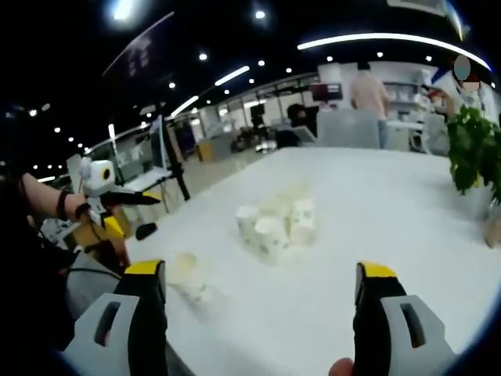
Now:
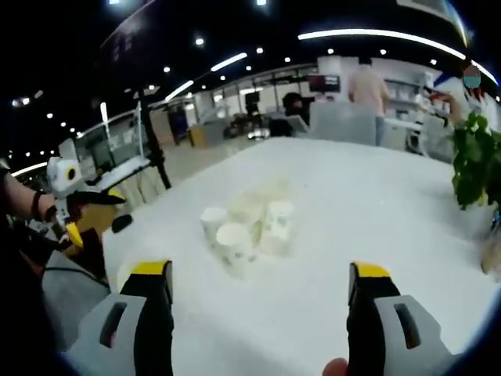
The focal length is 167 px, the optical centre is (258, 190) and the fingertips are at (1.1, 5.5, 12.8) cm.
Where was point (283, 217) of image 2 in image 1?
[308, 211]
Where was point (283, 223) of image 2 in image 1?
[308, 216]
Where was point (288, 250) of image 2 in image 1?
[314, 239]
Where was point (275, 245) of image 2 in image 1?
[303, 235]
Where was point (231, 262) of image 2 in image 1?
[268, 249]
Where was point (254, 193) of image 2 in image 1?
[279, 194]
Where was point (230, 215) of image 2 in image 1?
[262, 213]
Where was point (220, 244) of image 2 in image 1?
[259, 233]
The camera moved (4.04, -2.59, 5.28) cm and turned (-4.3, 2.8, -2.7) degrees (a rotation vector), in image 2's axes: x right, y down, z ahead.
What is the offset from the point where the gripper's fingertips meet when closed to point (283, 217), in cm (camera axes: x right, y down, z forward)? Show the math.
Same point in image 1: (308, 211)
Lens distortion: small
With the camera's turn undone = (308, 211) rotated by (4.3, -2.8, 2.7) degrees = (298, 200)
Parallax in y = 200 - 217 = -17 px
Pixels from centre = 200 - 190 = 10 px
Depth = (focal length * move down - pixels from centre * move ahead) / parallax = (167 * (-2.59) - 10 * 5.28) / (-17) = (-432.53 - 52.8) / (-17) = -485.33 / (-17) = 28.5 cm
Right of the camera = (x - centre x) * depth / focal length = (283 - 258) * 28.5 / 167 = 4.3 cm
Down from the camera = (y - centre y) * depth / focal length = (217 - 190) * 28.5 / 167 = 4.6 cm
Offset = (right, down, depth) - fingertips = (4.3, 4.6, 28.5) - (1.1, 5.5, 12.8) = (3.2, -0.9, 15.7) cm
Between the fingers? no
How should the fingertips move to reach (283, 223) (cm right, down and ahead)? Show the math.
Same point in image 1: (308, 216)
Lens distortion: small
With the camera's turn undone = (308, 216) rotated by (4.3, -2.8, 2.7) degrees = (298, 205)
Parallax in y = 205 - 223 = -18 px
Pixels from centre = 205 - 190 = 15 px
Depth = (focal length * move down - pixels from centre * move ahead) / parallax = (167 * (-2.59) - 15 * 5.28) / (-18) = (-432.53 - 79.2) / (-18) = -511.73 / (-18) = 28.4 cm
Right of the camera = (x - centre x) * depth / focal length = (283 - 258) * 28.4 / 167 = 4.3 cm
Down from the camera = (y - centre y) * depth / focal length = (223 - 190) * 28.4 / 167 = 5.6 cm
Offset = (right, down, depth) - fingertips = (4.3, 5.6, 28.4) - (1.1, 5.5, 12.8) = (3.2, 0.1, 15.6) cm
Between the fingers? no
